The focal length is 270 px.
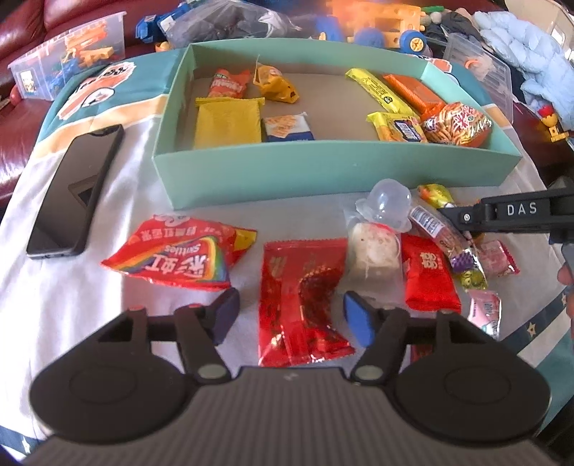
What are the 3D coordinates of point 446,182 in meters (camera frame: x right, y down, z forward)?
(0.161, -0.050, 0.239)

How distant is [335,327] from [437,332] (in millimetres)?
91

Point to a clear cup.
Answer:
(389, 204)

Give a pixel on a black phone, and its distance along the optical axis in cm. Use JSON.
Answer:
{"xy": [76, 190], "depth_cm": 19.1}

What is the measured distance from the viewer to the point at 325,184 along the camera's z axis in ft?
0.686

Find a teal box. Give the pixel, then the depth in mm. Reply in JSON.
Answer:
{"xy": [323, 172], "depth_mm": 196}

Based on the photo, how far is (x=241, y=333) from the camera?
15.6 cm

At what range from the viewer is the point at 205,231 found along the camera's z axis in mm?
164

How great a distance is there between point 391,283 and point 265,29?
1.997ft

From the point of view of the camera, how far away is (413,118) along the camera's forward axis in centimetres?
26.3

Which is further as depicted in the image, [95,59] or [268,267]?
[95,59]

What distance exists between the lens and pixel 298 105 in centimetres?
29.0

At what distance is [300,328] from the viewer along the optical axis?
4.94 inches

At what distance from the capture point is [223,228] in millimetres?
172

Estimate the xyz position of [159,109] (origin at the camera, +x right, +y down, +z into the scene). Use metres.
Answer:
(-0.155, -0.143, 0.265)

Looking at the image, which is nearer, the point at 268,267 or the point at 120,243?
the point at 268,267

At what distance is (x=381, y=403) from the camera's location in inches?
1.88

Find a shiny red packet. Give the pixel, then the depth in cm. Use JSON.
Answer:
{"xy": [301, 298], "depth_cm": 13.6}

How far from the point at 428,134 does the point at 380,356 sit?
0.297 metres

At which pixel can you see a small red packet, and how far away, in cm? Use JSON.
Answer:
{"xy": [428, 276], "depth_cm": 17.1}

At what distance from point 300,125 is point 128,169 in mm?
168

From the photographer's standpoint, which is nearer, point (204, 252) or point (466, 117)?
point (204, 252)
